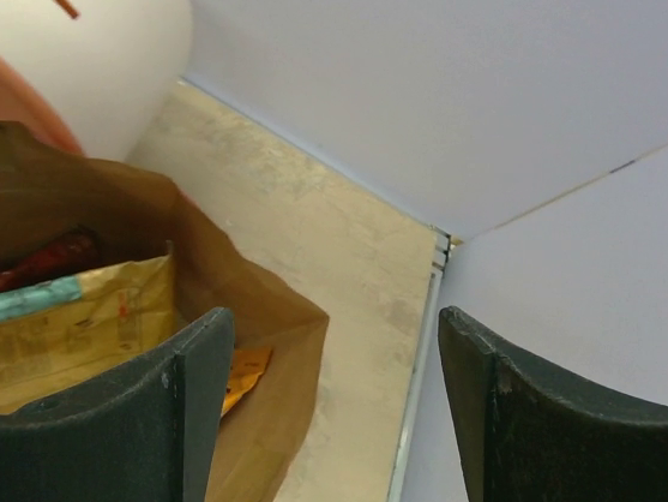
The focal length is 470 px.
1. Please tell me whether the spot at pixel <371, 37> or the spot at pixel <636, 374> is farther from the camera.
The spot at pixel <371, 37>, it's more distant.
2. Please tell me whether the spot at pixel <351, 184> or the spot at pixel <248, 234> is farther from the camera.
The spot at pixel <351, 184>, it's more distant.
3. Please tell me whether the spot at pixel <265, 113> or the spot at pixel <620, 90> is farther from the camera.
The spot at pixel <265, 113>, it's more distant.
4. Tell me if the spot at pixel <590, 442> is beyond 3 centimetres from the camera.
yes
